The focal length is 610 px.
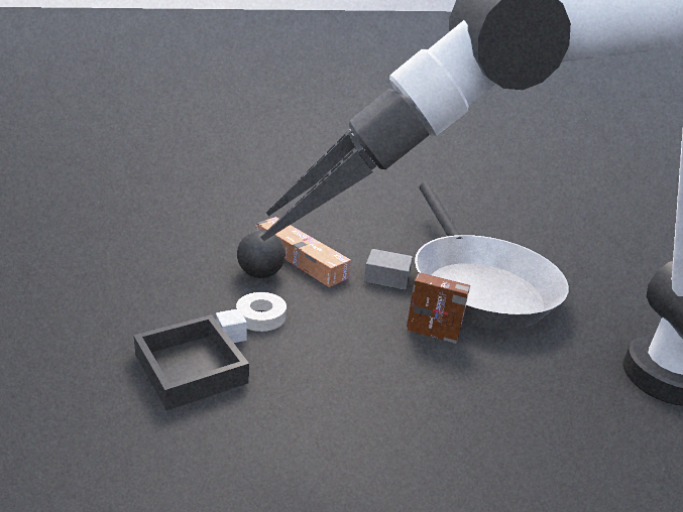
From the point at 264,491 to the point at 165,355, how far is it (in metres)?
0.244

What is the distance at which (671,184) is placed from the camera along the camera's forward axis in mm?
1519

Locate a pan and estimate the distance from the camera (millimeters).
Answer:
(492, 274), 1023 millimeters

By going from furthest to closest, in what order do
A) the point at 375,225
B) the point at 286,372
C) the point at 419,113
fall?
the point at 375,225
the point at 286,372
the point at 419,113

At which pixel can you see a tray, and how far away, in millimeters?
(191,359), 768 millimeters

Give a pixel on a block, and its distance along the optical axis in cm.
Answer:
(233, 325), 79.2 cm

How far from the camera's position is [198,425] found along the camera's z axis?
67.6 centimetres

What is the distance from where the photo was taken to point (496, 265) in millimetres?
1046

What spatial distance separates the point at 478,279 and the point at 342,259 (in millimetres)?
233

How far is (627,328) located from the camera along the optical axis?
923mm

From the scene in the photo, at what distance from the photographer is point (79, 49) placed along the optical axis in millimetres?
2146

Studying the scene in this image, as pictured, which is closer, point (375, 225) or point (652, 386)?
point (652, 386)

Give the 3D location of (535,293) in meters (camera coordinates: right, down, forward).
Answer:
(0.314, 0.061, 0.980)

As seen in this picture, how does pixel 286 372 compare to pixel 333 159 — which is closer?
pixel 333 159

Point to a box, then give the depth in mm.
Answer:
(437, 307), 833 mm

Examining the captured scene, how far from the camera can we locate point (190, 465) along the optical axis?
628 millimetres

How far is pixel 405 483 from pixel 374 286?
384 mm

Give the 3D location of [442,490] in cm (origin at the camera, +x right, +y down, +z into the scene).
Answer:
(10.4, 24.2, 62.4)

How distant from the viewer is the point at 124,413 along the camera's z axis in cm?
68.3

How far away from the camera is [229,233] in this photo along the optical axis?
107.6 cm

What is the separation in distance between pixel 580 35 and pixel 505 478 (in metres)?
0.451
